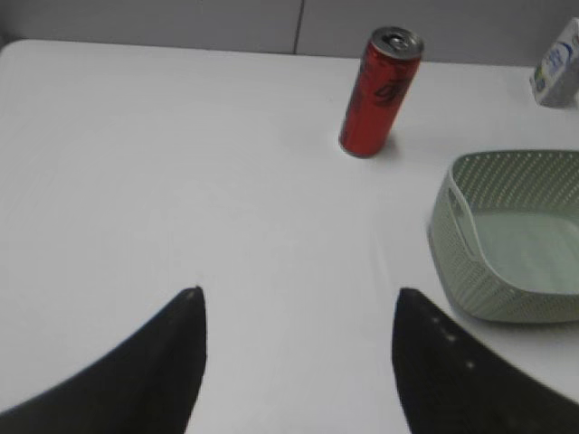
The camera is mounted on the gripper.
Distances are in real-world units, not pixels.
The estimated distance from point (438, 80) to point (67, 72) is 49.7 cm.
The estimated depth of point (67, 72) from the camera is 56.1 cm.
The camera is separated from point (244, 335) by 38.4 cm.
